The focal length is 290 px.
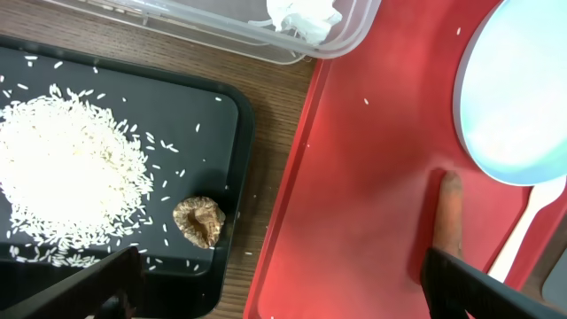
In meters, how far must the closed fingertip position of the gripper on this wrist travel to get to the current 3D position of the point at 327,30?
0.094

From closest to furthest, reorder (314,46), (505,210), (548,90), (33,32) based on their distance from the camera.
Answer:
(314,46) < (33,32) < (548,90) < (505,210)

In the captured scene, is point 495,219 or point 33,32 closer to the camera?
point 33,32

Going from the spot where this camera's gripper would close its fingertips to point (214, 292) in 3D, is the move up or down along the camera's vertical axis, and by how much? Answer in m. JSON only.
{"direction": "down", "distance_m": 0.076}

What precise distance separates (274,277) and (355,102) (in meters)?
0.179

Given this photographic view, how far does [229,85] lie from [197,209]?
0.097 m

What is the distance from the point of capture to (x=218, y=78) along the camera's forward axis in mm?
217

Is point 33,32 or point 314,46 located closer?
point 314,46

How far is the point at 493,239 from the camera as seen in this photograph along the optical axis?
1.007 feet

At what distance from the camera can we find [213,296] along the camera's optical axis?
0.775ft

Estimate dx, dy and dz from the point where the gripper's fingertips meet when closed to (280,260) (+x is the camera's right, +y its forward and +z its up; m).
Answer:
(-0.003, 0.177, -0.061)

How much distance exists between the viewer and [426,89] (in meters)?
0.244

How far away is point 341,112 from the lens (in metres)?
0.238

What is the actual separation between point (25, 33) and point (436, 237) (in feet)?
1.229

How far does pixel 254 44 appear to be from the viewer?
0.696 feet

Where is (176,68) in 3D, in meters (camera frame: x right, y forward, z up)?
(-0.079, 0.210, 0.067)

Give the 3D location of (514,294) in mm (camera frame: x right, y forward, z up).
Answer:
(51, 63, -30)

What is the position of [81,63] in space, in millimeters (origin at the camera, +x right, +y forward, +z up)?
(-141, 198, 68)

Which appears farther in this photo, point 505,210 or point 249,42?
point 505,210

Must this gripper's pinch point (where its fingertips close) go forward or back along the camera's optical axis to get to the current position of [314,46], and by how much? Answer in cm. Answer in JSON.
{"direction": "forward", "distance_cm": 2.4}

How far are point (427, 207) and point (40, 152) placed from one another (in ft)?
1.088

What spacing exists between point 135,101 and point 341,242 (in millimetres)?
215

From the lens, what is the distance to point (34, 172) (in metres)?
0.212

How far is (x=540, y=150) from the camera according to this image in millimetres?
277

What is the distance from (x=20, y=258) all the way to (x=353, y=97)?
0.985ft

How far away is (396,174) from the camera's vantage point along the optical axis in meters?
0.264

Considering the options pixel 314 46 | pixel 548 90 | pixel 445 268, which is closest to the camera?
pixel 445 268
